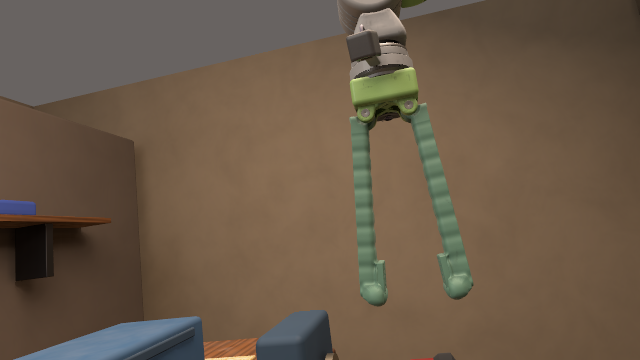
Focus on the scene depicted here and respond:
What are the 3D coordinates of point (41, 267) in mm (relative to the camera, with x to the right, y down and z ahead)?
(-1291, 406, 1775)

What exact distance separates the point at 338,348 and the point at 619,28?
2599 millimetres

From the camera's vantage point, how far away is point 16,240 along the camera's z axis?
1824 mm

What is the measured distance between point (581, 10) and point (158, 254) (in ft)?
10.604

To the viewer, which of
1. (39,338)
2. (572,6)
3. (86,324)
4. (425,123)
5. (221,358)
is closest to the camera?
(425,123)

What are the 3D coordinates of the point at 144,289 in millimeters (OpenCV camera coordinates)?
(-1272, 794, 2776)

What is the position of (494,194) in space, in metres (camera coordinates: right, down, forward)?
(1.066, 0.089, 2.339)

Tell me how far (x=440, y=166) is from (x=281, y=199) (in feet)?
7.489

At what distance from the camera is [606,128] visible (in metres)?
2.249

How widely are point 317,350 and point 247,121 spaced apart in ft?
8.146

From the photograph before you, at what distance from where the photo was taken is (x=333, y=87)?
264.6 cm

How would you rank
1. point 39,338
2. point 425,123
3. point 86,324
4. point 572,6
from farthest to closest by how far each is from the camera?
point 572,6 > point 86,324 > point 39,338 > point 425,123

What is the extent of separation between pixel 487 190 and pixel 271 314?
1599 mm

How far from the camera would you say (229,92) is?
2.817m

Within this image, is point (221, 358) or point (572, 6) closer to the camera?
point (221, 358)

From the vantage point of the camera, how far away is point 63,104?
3135mm

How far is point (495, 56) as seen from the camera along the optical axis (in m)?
2.435

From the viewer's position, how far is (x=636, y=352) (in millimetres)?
2086

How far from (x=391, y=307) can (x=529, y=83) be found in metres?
1.633

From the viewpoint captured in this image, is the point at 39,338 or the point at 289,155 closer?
the point at 39,338

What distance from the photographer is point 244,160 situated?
2726mm

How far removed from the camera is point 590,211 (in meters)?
2.215

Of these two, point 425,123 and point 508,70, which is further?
point 508,70
